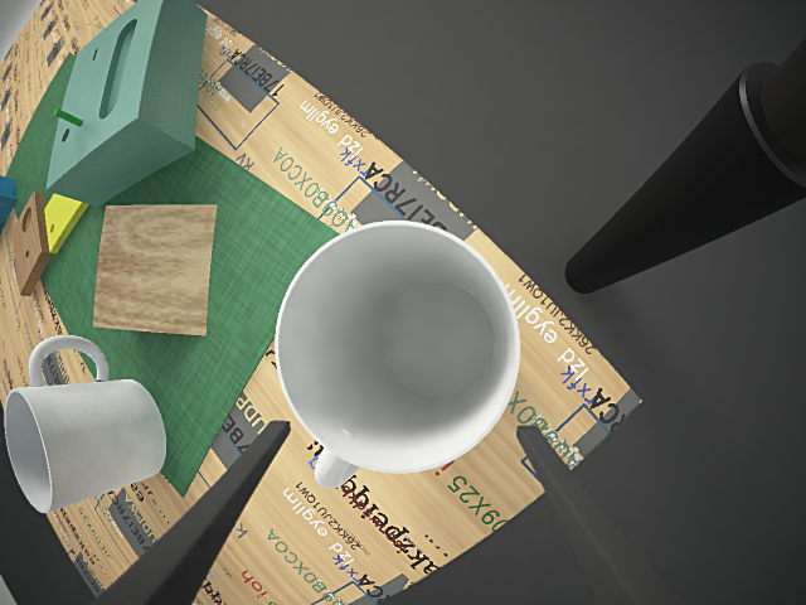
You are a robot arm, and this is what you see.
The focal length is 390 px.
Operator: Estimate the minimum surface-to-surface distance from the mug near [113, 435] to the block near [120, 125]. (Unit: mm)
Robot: 123
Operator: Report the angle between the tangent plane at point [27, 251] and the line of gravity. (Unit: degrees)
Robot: 89
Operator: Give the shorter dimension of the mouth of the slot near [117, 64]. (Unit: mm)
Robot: 24
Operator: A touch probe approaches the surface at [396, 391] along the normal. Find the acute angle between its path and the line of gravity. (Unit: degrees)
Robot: 83
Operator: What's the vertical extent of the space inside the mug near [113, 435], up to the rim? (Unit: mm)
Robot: 94
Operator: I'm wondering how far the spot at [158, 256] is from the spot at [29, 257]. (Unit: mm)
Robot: 247
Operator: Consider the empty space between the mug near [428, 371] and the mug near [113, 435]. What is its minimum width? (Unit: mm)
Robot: 158
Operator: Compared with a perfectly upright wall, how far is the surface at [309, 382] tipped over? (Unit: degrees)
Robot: 1
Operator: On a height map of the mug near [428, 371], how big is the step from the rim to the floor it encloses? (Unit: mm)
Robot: 91
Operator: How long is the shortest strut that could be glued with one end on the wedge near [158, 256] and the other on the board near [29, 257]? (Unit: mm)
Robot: 165
